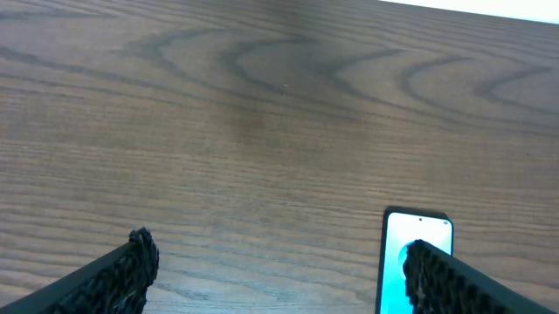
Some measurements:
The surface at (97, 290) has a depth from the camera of 0.073m.
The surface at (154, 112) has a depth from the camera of 0.295m.
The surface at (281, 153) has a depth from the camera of 0.302m.
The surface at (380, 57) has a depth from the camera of 0.335m.
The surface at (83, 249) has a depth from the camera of 0.267m.
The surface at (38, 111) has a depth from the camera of 0.283m.
